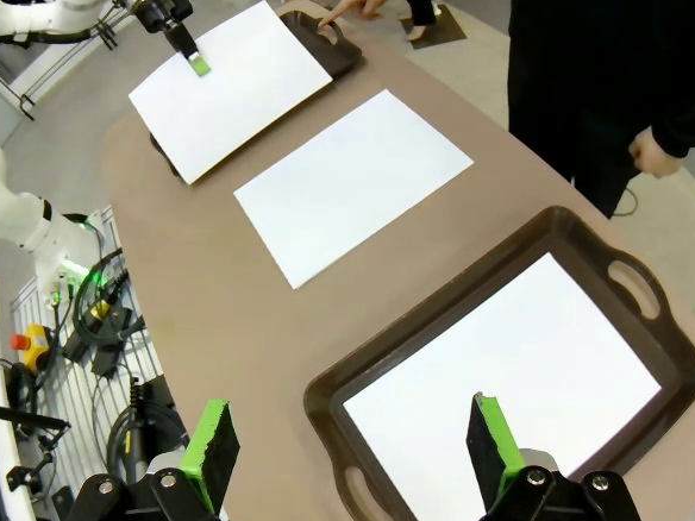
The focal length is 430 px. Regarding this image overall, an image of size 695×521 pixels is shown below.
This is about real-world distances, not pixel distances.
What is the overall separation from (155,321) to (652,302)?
0.672 metres

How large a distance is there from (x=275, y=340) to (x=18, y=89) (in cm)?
422.1

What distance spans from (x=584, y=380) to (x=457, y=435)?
152 millimetres

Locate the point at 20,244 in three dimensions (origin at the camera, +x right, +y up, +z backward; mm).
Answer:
(-677, 40, -712)

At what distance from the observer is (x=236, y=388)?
20.42 inches

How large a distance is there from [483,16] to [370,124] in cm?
191.5

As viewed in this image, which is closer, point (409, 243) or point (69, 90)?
point (409, 243)

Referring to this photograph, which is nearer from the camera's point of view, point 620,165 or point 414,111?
point 414,111

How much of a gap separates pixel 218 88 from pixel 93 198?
6.370 feet

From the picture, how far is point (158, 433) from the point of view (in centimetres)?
66.4

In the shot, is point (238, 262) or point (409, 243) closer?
point (409, 243)

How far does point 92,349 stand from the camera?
2.591 ft

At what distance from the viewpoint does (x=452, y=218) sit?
0.538m

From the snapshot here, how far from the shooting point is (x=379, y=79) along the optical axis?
2.254ft

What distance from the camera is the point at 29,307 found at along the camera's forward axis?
2.961 feet

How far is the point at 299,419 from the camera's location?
481 millimetres

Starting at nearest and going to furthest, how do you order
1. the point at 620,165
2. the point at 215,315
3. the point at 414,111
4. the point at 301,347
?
the point at 301,347, the point at 215,315, the point at 414,111, the point at 620,165

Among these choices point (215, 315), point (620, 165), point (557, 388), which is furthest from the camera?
point (620, 165)

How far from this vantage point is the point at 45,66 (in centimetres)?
299.1

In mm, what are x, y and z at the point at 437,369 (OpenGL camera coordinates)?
(99, -119, -456)

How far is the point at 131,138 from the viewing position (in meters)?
0.827

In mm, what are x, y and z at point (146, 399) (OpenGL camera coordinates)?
(-366, -250, -700)

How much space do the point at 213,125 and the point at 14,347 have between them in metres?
0.648
